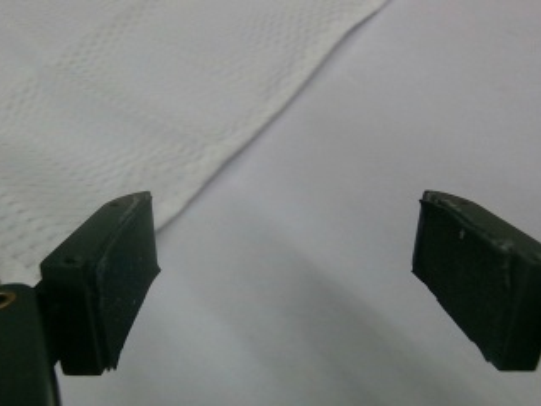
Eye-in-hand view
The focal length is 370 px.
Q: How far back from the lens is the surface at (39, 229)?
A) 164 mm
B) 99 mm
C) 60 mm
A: A
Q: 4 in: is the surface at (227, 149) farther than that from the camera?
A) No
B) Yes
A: B
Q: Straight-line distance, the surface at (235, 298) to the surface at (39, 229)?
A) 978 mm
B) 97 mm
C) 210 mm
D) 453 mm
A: B
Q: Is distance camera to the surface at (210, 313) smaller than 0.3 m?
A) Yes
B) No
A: A
